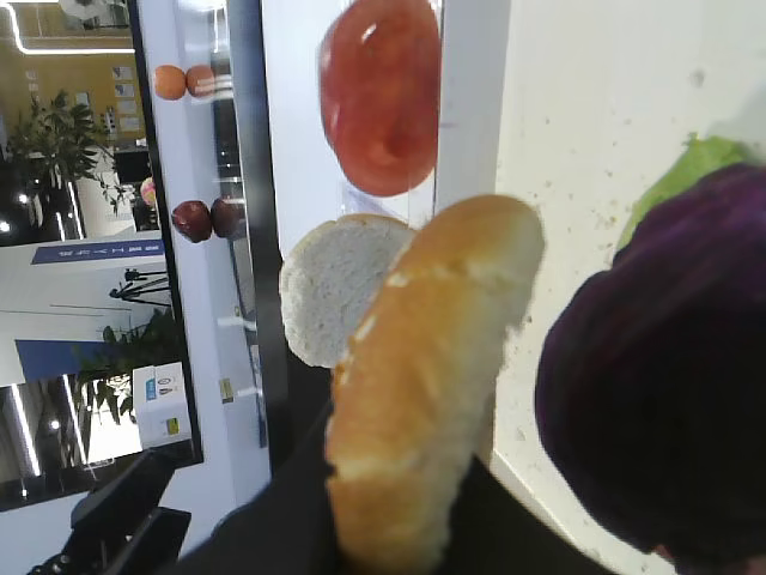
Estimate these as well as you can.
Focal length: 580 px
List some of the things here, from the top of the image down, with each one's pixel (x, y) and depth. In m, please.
- red tomato: [380, 61]; 0.239 m
- dark red apple: [225, 216]; 1.079 m
- dark red apple: [192, 219]; 1.109 m
- white bread slice: [328, 282]; 0.282 m
- purple cabbage: [650, 394]; 0.120 m
- white box: [160, 404]; 1.779 m

